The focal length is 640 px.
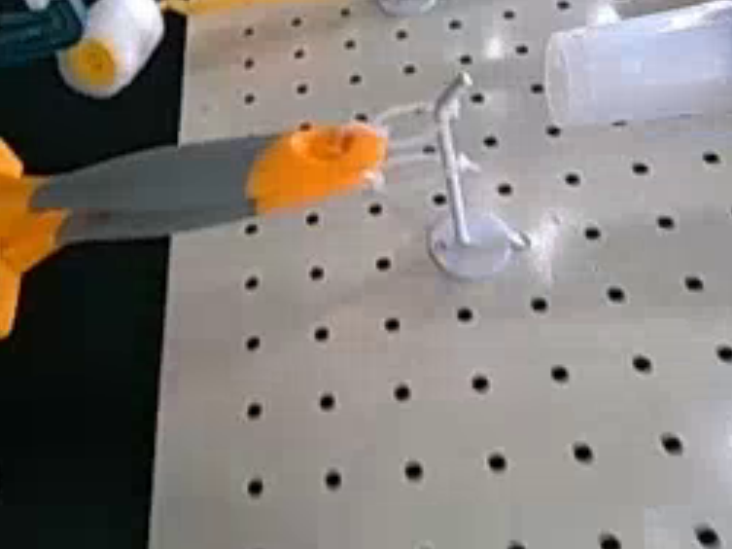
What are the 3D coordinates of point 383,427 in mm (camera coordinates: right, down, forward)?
(6, 56, 240)

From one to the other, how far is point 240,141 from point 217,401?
0.363 feet

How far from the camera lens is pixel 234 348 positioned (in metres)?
0.261

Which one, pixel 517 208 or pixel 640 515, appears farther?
pixel 517 208

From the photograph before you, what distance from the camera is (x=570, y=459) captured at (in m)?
0.229

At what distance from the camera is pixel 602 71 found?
0.191 metres

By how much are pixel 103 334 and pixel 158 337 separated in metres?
0.032

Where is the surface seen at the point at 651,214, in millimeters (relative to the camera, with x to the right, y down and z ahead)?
(116, -25, 274)

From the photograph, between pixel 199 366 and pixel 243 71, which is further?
pixel 243 71

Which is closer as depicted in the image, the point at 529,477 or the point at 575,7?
the point at 529,477

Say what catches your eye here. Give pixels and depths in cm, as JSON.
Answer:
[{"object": "white hook", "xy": [456, 185], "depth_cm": 23.4}]

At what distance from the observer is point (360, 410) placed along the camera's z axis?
0.799ft

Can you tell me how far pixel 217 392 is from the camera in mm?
252

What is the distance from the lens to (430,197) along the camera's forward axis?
290 mm

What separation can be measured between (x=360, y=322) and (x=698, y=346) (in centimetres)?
12.4

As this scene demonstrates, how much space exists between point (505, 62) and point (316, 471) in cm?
22.1

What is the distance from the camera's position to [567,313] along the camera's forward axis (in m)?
0.256

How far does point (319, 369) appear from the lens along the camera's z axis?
0.830 ft
